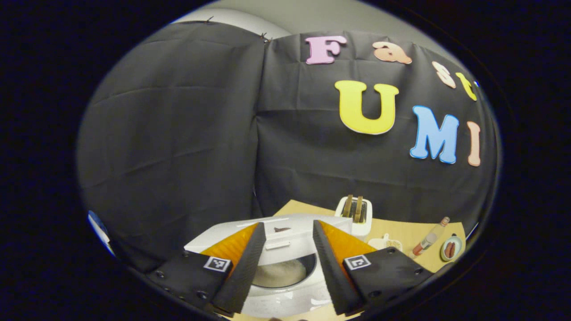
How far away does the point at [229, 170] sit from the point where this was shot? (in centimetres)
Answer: 83.6 cm.
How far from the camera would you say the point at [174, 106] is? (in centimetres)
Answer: 50.3 cm.
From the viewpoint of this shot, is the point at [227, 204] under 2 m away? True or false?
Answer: True.
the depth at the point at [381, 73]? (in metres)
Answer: 0.492 m.
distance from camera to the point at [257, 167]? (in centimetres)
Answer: 100.8 cm.
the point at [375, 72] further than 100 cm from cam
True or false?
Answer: False.
